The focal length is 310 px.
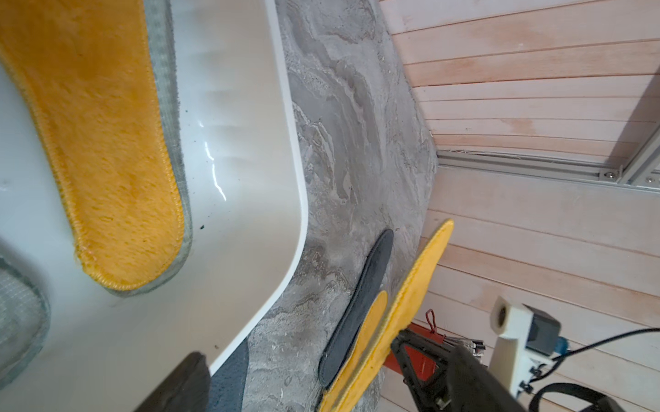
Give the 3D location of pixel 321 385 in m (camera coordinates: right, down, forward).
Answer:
(-0.012, 0.229, 0.435)

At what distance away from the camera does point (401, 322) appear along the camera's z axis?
304 mm

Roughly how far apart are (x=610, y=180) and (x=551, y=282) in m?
0.23

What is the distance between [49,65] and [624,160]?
848 mm

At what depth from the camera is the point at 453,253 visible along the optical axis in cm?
75.8

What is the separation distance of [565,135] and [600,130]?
0.05 meters

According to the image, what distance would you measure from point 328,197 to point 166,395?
299 mm

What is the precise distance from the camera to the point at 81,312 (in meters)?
0.17

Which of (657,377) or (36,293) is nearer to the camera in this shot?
(36,293)

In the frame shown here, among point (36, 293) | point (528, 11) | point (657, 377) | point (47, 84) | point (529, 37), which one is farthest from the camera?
point (657, 377)

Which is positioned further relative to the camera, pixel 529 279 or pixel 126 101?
pixel 529 279

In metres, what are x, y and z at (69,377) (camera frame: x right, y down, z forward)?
(-0.133, 0.082, 0.161)

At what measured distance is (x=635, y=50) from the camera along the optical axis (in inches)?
15.32

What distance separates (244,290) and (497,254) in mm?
678

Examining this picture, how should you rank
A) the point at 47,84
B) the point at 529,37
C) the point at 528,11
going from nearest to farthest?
1. the point at 47,84
2. the point at 528,11
3. the point at 529,37

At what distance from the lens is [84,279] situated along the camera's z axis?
0.555 feet

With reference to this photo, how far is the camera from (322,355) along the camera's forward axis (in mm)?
425

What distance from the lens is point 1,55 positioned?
0.11 m

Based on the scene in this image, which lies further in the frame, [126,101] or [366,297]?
[366,297]

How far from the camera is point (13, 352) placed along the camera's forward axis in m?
0.14

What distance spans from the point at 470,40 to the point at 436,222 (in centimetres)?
43.9

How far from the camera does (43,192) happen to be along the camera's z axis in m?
0.15

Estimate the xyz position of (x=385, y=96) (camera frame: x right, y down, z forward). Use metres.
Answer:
(0.081, -0.151, 0.445)
